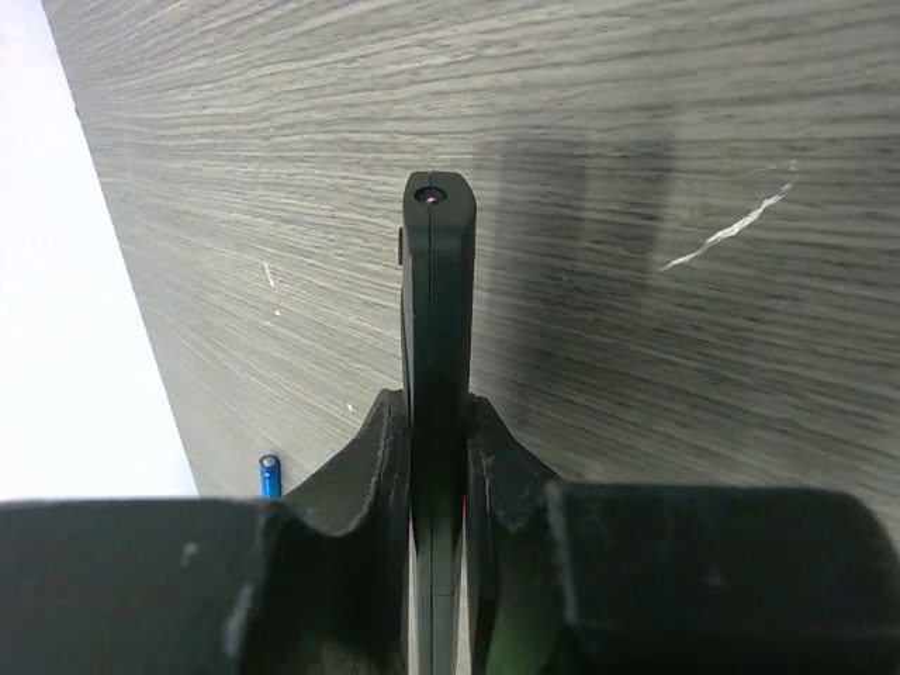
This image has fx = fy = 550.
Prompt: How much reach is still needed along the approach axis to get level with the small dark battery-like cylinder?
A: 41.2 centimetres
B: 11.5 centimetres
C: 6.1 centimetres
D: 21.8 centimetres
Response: C

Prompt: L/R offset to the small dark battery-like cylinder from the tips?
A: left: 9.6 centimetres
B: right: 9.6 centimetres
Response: A

